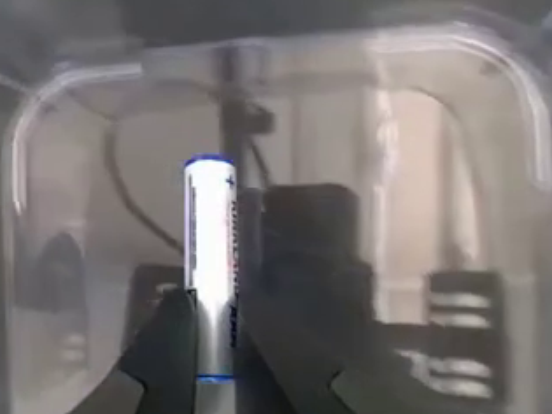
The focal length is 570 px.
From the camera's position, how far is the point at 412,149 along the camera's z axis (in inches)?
6.26

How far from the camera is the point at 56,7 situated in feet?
0.538

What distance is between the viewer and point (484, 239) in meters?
0.159

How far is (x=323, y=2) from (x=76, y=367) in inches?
5.00

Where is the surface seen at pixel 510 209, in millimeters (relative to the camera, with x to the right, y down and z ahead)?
(58, 1, 159)

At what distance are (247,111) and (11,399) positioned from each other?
11.4 centimetres

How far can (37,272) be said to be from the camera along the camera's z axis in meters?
0.163

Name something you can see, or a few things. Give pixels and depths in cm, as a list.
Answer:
- silvery-white battery [209,267]: 10.2 cm

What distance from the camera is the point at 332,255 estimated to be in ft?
0.525

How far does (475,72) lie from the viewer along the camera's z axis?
6.23 inches

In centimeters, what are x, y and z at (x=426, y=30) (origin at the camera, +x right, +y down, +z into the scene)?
(3.8, -4.6, 15.9)

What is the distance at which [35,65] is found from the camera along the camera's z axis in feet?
0.538

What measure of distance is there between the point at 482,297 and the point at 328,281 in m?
0.039

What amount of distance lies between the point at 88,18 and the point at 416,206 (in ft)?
0.354

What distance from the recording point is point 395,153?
0.159m
